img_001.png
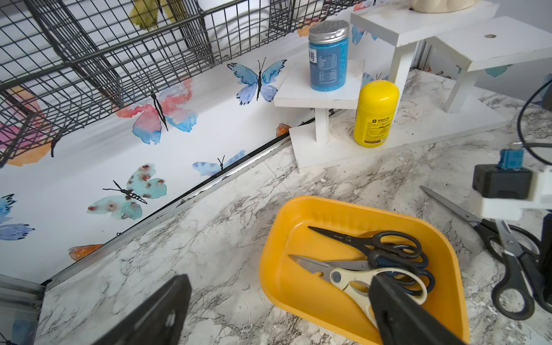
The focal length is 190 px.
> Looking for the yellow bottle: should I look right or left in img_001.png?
right
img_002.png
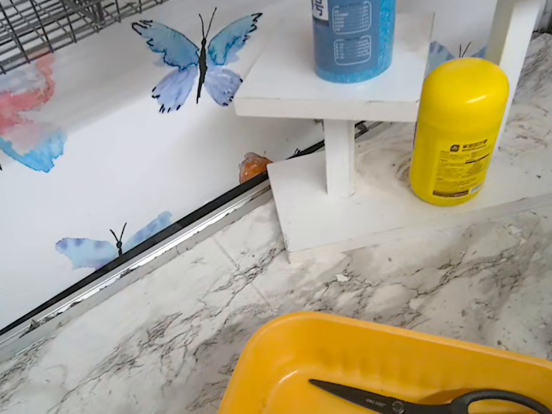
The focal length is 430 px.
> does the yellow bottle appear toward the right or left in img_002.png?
right
